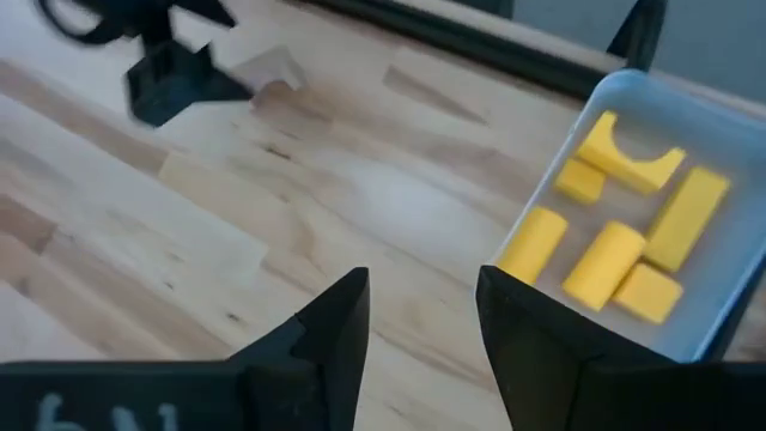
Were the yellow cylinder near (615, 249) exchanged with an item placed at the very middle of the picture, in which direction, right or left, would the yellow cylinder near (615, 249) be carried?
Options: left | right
left

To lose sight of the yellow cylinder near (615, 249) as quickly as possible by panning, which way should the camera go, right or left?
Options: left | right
left

